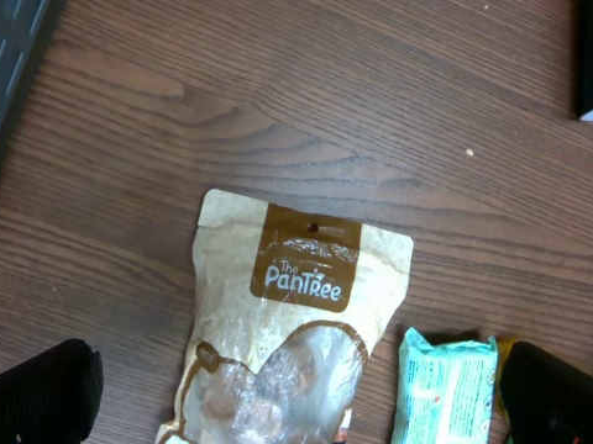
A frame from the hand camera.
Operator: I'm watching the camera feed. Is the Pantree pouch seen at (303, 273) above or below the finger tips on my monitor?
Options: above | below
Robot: above
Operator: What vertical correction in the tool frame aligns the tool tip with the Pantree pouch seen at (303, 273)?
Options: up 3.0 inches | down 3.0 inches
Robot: down 3.0 inches
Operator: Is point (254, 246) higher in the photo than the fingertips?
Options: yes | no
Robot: yes
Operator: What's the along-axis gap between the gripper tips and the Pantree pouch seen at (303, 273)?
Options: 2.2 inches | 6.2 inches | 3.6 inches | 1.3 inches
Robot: 6.2 inches
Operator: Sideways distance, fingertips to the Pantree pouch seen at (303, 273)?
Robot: Right 0.4 inches
